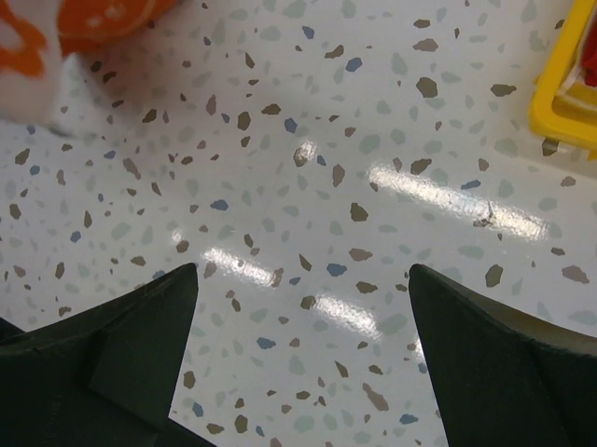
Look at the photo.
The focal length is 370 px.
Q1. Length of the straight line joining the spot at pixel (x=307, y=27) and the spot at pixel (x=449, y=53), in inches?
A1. The straight-line distance between the spot at pixel (x=307, y=27) and the spot at pixel (x=449, y=53) is 5.3 in.

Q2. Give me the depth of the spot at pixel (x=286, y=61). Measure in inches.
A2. In camera coordinates, the spot at pixel (x=286, y=61) has a depth of 14.1 in.

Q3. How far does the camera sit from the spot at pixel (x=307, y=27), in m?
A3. The camera is separated from the spot at pixel (x=307, y=27) by 0.353 m.

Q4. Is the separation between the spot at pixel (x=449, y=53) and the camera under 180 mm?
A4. No.

